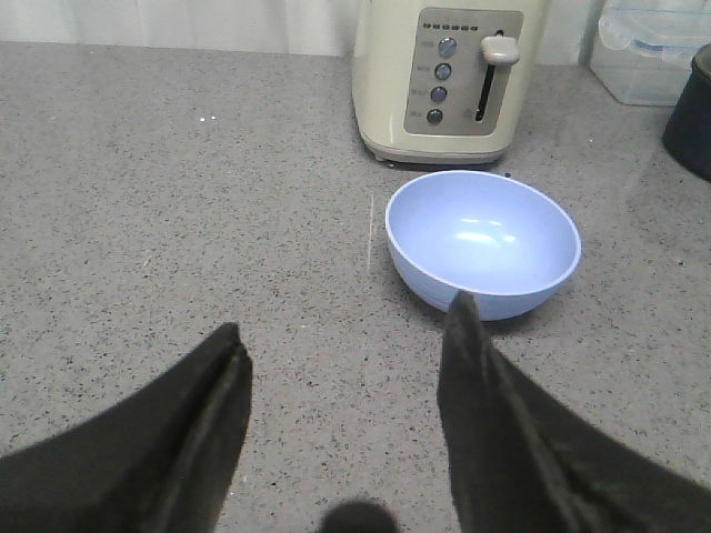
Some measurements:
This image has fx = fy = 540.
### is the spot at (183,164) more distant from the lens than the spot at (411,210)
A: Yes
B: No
A

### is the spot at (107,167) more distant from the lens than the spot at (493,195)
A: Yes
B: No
A

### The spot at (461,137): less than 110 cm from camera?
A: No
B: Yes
B

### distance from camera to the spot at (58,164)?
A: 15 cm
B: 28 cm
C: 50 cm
C

